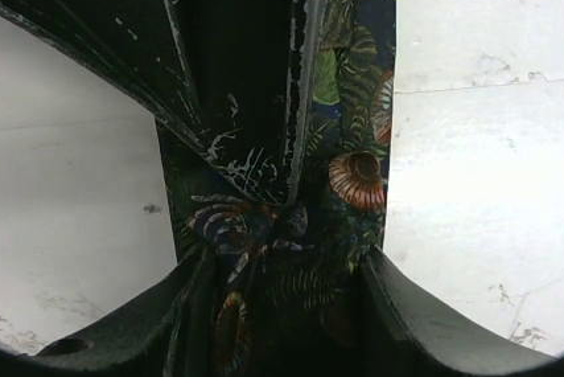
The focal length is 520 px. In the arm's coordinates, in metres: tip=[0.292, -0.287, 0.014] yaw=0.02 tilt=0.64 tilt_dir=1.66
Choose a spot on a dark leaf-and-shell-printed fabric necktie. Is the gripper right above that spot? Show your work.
Dark leaf-and-shell-printed fabric necktie: at (359, 115)
Spot straight below the gripper: (288, 248)
Error right in the image ≈ 0.019 m
Error up in the image ≈ 0.039 m
Image right, in the arm's axes = (cos(yaw), sin(yaw)) = (cos(0.02), sin(0.02)) = (1.000, 0.020)
Image up, in the arm's axes = (-sin(yaw), cos(yaw)) = (-0.020, 1.000)
Move = error right × image right + error up × image up = 0.019 × (1.000, 0.020) + 0.039 × (-0.020, 1.000) = (0.018, 0.039) m
Target = tip + move = (0.292, -0.287) + (0.018, 0.039) = (0.310, -0.248) m
Distance to move = √(0.018² + 0.039²) = 0.043 m
Lined up (within 0.02 m)? 0.043 ≥ 0.02, so no
